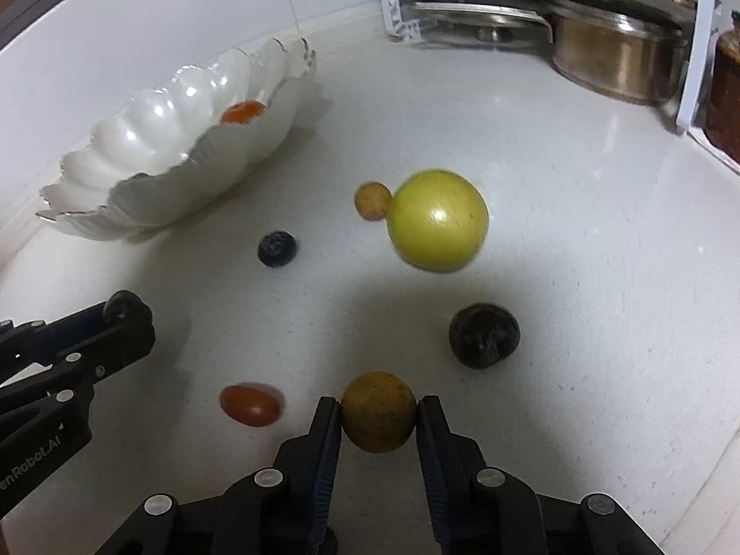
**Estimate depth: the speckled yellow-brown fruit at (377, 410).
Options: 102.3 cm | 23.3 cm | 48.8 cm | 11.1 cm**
11.1 cm

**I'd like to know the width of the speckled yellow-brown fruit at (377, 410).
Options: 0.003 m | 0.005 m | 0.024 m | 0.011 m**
0.024 m

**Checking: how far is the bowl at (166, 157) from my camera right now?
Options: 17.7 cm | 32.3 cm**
32.3 cm

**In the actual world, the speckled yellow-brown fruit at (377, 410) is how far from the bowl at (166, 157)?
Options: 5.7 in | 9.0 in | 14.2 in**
14.2 in

